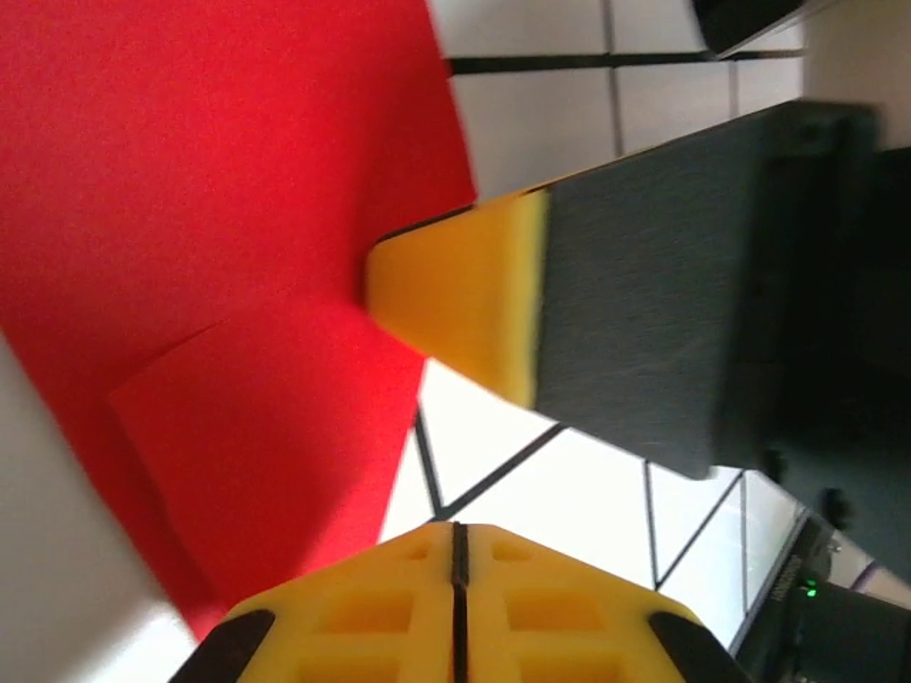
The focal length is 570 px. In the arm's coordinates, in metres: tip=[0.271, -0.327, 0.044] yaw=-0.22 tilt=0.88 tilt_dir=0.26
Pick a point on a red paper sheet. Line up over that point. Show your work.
Red paper sheet: pixel (209, 160)
Where the gripper would land: (349, 501)
Offset right in the picture ≈ -0.027 m
Offset up in the picture ≈ 0.064 m
Picture right, in the arm's axes = (cos(yaw), sin(yaw)) = (cos(-0.22), sin(-0.22)) = (0.976, -0.218)
Picture up, in the arm's axes = (-sin(yaw), cos(yaw)) = (0.218, 0.976)
Move = offset right × picture right + offset up × picture up = -0.027 × (0.976, -0.218) + 0.064 × (0.218, 0.976) = (-0.012, 0.068) m
Target = tip + move = (0.271, -0.327) + (-0.012, 0.068) = (0.259, -0.259) m
Length of the move = √((-0.012)² + 0.068²) = 0.069 m
Already lined up (within 0.02 m)? 0.069 ≥ 0.02, so no
